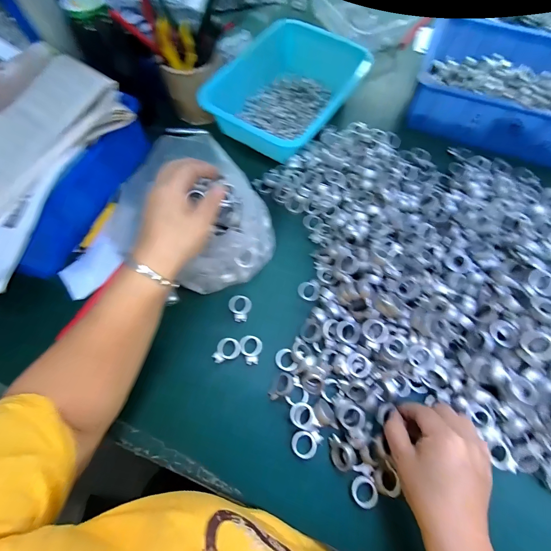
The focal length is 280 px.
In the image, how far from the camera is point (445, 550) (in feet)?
0.720

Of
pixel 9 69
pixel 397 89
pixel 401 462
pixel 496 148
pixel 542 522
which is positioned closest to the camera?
pixel 401 462

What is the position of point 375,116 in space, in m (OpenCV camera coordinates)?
(0.243, -0.386, 0.683)

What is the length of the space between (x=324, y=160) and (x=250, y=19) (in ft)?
1.388

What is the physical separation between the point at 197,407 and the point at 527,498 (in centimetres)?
38.5

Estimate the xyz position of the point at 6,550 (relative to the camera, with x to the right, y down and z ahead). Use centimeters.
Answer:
(-13.1, 13.4, 13.8)

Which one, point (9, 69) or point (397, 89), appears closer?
point (9, 69)

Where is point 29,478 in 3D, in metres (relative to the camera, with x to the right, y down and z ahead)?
(-0.150, 0.124, 0.172)

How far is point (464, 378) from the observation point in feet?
1.033

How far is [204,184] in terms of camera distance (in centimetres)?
32.6

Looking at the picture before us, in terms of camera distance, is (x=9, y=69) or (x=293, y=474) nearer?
(x=293, y=474)

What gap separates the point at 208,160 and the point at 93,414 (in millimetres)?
285

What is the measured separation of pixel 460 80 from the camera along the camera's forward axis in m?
0.487

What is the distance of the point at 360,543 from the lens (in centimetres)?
28.7

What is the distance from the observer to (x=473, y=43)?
0.515 m

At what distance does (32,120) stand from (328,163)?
0.398 meters

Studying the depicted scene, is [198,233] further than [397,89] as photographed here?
No

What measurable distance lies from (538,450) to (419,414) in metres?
0.149

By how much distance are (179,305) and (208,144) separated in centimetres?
20.4

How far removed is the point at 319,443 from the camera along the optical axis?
1.038 ft

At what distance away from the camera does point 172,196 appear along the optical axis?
263 millimetres

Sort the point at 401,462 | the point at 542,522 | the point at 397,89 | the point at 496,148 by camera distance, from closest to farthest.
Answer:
1. the point at 401,462
2. the point at 542,522
3. the point at 496,148
4. the point at 397,89

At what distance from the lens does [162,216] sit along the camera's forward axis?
0.262 metres
